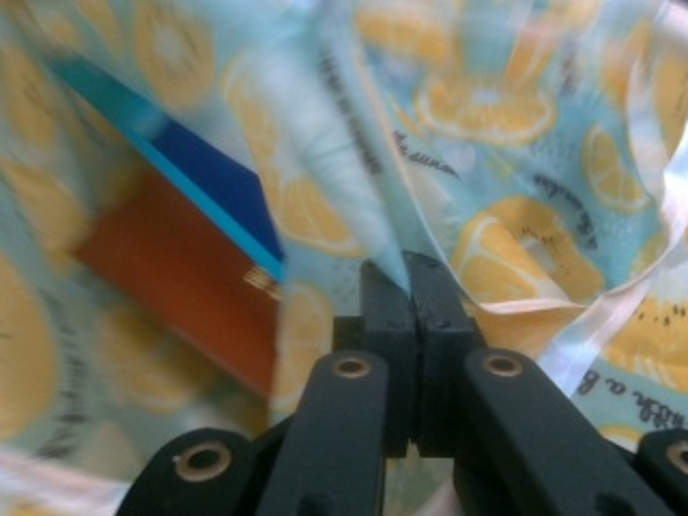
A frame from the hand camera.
Q: How far would I have to move to get from the point at (319,63) to the point at (256,467) in a straight line?
1. 3 inches
2. 6 inches
3. 2 inches
A: 1.
Q: What distance separates the point at (342,231) from the camera?
1. 7 inches
2. 4 inches
A: 2.
Q: 1.9 inches: is the point at (409,377) farther than that from the camera?
1. Yes
2. No
A: 1.
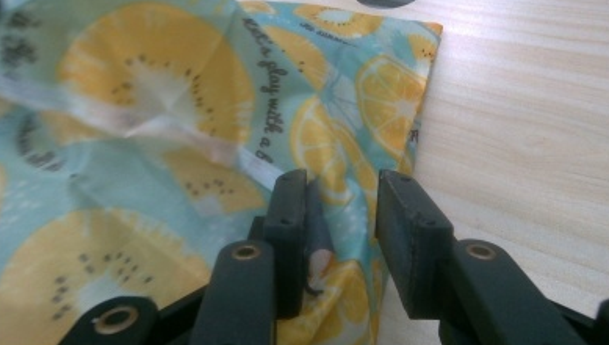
Q: How far would I have to move to get from the point at (354,196) to the point at (501,177) in a straight line? In inches, please. Round it.
A: 4 inches
Q: What distance separates the point at (354,196) from the camera?
1. 6 inches
2. 8 inches
3. 4 inches
4. 12 inches
A: 3.
Q: 7.2 inches: is the point at (293,140) farther than that from the camera?
1. No
2. Yes
A: 1.
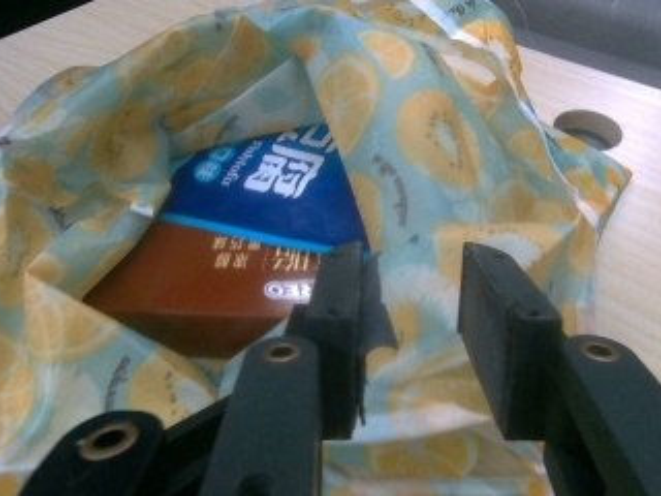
Q: How far would I have to move to get from the point at (391,168) to the point at (186,282) in a straight line?
1. 4 inches
2. 9 inches
A: 1.
Q: What distance separates the point at (36,420) from the camera?
1. 2 inches
2. 3 inches
3. 7 inches
4. 4 inches
A: 3.
Q: 5.7 inches: is the point at (100,162) farther than that from the camera?
1. Yes
2. No
A: 1.
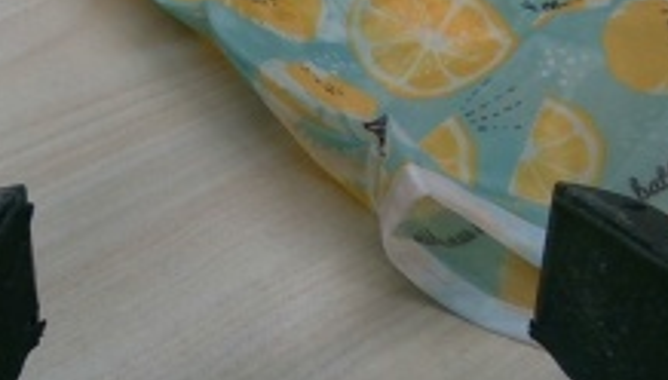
Q: How far would I have to move to get from the point at (574,268) to the point at (179,16) in a straight line?
1. 1 inch
2. 2 inches
3. 5 inches
A: 3.
Q: What distance separates the point at (574,268) from the camera? In inches, please. Round it.
A: 4 inches
Q: 4 inches: is the point at (173,157) farther than that from the camera?
1. No
2. Yes
A: 2.
